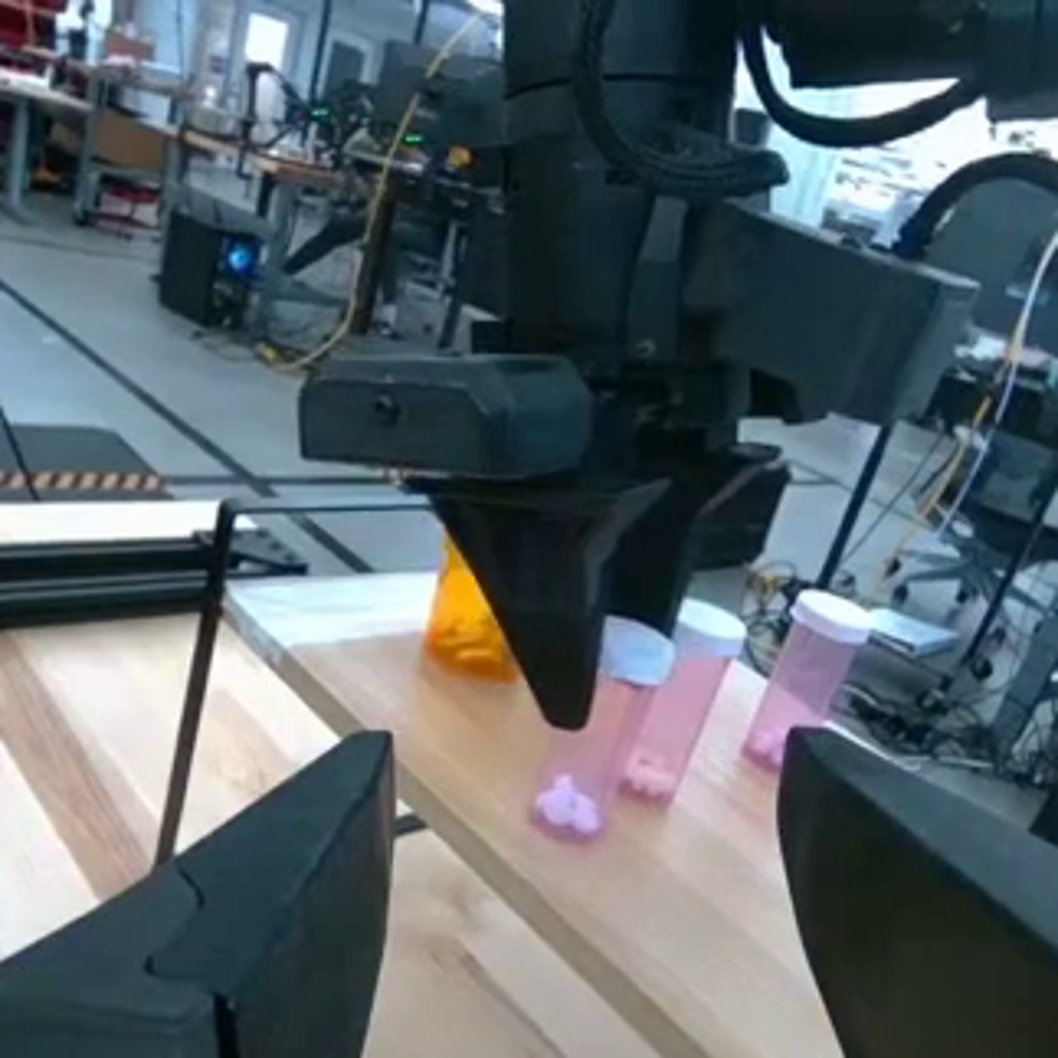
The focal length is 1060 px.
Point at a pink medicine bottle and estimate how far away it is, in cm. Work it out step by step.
Pixel: (712, 633)
Endpoints: (649, 799), (718, 612)
Size in the image = √((718 − 649)² + (799 − 612)²) = 199 px
Real size ≈ 6.4 cm
Distance = focal length × real size ÷ size in the image = 1060 × 6.4 ÷ 199 = 34.1 cm
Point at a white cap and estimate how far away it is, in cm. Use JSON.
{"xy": [827, 617], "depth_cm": 35.6}
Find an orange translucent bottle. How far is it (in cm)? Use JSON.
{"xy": [463, 637], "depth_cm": 38.2}
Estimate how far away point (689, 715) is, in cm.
32.9
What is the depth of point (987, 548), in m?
3.234
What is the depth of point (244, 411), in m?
3.964
